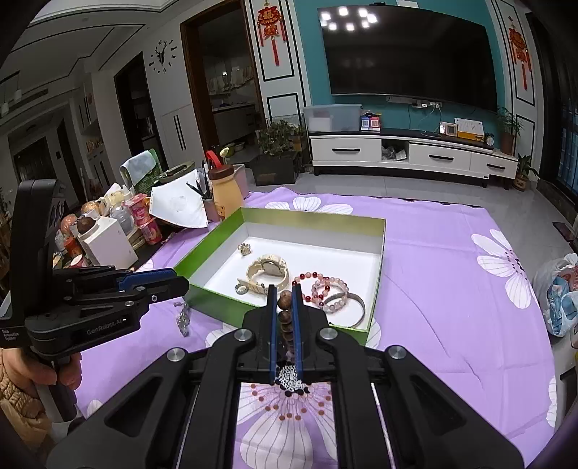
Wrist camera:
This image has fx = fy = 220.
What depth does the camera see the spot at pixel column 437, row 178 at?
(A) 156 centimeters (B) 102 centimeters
(A)

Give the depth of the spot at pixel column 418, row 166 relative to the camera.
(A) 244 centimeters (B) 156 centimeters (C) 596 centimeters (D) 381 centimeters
(B)

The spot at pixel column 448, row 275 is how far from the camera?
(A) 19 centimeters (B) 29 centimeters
(B)

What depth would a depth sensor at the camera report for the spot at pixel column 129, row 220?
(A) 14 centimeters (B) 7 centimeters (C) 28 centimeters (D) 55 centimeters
(D)

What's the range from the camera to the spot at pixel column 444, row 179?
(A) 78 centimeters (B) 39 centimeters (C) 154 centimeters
(C)

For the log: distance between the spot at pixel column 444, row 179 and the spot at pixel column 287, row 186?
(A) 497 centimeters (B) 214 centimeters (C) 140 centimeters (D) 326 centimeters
(C)

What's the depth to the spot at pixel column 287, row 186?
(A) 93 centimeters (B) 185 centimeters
(B)

